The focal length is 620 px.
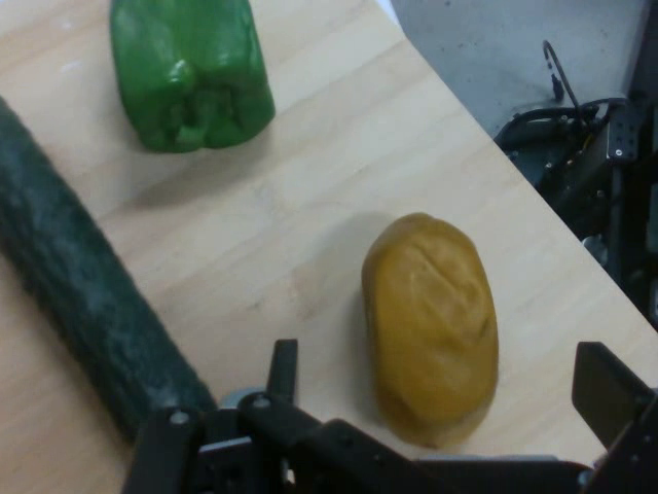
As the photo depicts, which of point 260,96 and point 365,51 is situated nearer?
point 260,96

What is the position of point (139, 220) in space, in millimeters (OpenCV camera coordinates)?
(-89, -12, 292)

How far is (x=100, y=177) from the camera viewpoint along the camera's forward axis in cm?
29.8

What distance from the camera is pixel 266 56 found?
322 millimetres

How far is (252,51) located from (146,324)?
0.118 metres

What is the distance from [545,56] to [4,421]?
0.944 m

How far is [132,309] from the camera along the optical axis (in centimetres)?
24.8

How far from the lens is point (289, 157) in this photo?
305 mm

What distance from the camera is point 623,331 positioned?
28.3cm

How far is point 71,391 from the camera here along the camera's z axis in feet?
0.872

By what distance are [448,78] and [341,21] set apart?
698 mm

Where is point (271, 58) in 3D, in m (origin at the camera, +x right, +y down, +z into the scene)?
(-0.030, -0.097, 0.322)

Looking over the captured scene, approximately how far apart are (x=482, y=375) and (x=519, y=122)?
1.999 ft

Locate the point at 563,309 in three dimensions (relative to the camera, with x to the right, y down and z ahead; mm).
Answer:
(107, 29, 285)

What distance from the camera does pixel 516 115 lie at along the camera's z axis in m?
0.765

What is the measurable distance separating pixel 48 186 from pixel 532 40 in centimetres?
92.6

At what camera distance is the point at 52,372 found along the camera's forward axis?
0.879ft

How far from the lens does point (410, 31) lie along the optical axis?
3.332 feet

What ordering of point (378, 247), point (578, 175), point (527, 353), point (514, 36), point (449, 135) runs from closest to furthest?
point (378, 247) < point (527, 353) < point (449, 135) < point (578, 175) < point (514, 36)

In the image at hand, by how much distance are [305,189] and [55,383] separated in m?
0.139

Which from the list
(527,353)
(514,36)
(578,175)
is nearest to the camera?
(527,353)

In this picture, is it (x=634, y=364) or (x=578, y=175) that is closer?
(x=634, y=364)

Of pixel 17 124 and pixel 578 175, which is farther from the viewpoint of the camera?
pixel 578 175
